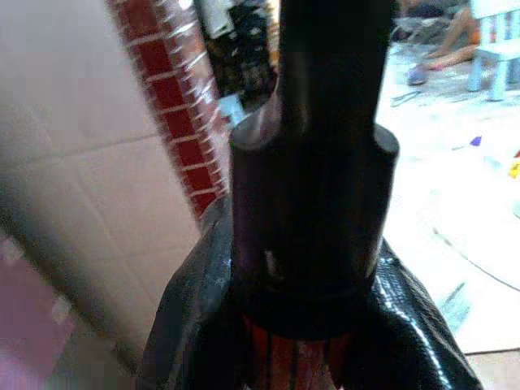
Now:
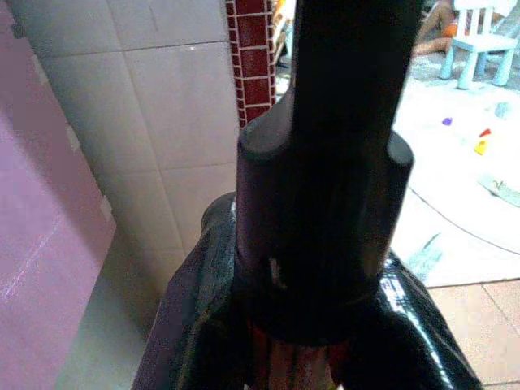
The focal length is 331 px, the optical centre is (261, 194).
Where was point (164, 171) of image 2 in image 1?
[130, 257]
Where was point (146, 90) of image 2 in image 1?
[94, 187]
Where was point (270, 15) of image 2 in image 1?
[194, 107]
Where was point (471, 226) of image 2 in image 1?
[505, 272]
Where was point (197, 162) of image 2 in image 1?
[160, 247]
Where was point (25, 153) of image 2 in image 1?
out of view
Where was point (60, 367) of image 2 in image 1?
out of view
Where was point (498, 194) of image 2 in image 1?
out of view
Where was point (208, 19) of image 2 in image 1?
[136, 117]
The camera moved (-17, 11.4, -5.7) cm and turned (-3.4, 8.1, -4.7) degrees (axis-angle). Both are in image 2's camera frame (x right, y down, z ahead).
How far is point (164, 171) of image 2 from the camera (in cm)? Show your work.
Match in image 1: (130, 257)
Lens distortion: small
Corrected for the turn = (130, 257) rotated by (3.4, -8.1, 4.7) degrees = (69, 227)
Disparity in x = 69 - 164 = -95 px
Pixels from centre = 69 - 261 = -192 px
Depth = (focal length * move right - pixels from centre * move ahead) / disparity = (331 * (-17) - (-192) * (-5.7)) / (-95) = (-5627 - 1094.4) / (-95) = -6721.4 / (-95) = 70.8 cm
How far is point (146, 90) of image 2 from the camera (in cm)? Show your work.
Match in image 1: (94, 187)
Lens distortion: small
Corrected for the turn = (94, 187) rotated by (3.4, -8.1, 4.7) degrees = (32, 149)
Disparity in x = 32 - 146 = -114 px
Pixels from centre = 32 - 261 = -229 px
Depth = (focal length * move right - pixels from centre * move ahead) / disparity = (331 * (-17) - (-229) * (-5.7)) / (-114) = (-5627 - 1305.3) / (-114) = -6932.3 / (-114) = 60.8 cm
